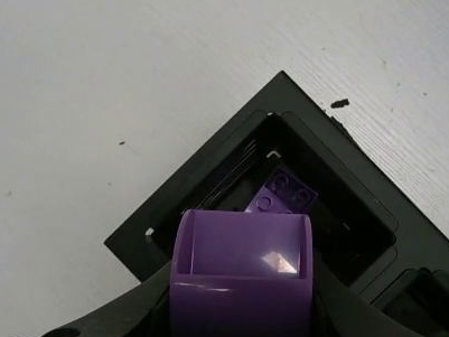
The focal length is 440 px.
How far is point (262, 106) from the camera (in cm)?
18.5
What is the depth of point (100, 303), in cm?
31.5
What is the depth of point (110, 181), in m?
0.316
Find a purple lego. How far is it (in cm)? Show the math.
Pixel: (241, 269)
Endpoints: (169, 293), (311, 293)
Apparent size = 311 - 169 = 142 px
Real size ≈ 3.3 cm
Depth = focal length * real size / apparent size = 440 * 3.3 / 142 = 10.2 cm
